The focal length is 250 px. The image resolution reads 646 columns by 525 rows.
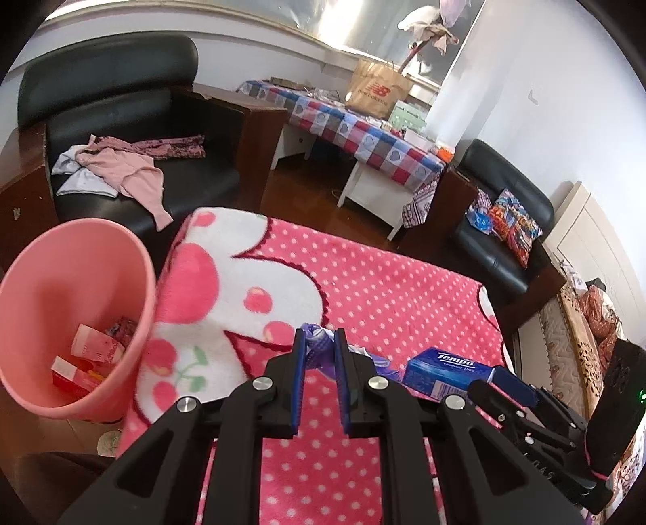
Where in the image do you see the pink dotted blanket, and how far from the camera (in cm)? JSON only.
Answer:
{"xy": [384, 290], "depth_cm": 33.8}

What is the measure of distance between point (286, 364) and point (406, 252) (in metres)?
1.329

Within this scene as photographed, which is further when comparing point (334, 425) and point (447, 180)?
point (447, 180)

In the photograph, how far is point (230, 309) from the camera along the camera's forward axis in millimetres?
238

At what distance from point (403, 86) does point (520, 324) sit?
1.640 m

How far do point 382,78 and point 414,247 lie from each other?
110.7 cm

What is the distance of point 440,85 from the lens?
1.271 metres

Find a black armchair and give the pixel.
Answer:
[121,100]

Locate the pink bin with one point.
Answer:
(61, 266)

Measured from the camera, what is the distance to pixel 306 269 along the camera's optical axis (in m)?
0.312

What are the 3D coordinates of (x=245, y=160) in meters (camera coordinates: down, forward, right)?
(-0.365, 0.711, -0.241)

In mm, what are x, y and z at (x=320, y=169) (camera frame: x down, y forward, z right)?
(-793, 1774, -4)

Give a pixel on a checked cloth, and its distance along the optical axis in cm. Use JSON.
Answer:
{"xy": [355, 129], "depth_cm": 111.5}

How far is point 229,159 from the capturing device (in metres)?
0.693

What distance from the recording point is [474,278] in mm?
1128

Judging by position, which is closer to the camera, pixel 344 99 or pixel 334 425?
pixel 334 425

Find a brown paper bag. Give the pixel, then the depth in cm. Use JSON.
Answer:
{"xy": [380, 88], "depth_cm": 122.5}

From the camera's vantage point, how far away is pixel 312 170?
1.722 meters

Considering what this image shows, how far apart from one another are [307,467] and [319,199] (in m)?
1.448

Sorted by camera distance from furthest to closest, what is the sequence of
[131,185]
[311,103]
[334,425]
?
[311,103], [131,185], [334,425]

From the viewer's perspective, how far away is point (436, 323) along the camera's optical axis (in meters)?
0.337

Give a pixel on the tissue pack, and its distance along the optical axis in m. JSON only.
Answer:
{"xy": [440, 372], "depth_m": 0.181}

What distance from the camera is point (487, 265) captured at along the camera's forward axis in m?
1.050
